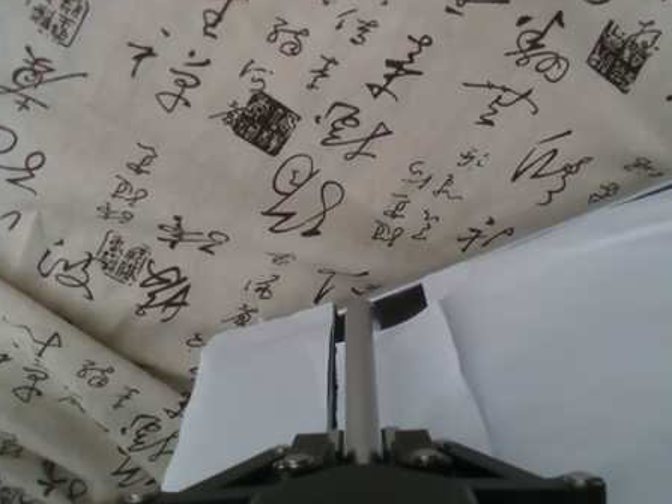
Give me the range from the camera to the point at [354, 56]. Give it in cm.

Approximately 37.5 centimeters

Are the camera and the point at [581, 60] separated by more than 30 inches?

No

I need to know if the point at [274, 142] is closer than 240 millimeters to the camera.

No

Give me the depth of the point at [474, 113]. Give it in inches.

Approximately 15.3 inches

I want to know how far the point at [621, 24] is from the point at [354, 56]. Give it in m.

Approximately 0.146 meters

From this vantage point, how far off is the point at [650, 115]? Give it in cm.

Approximately 38.4 centimeters

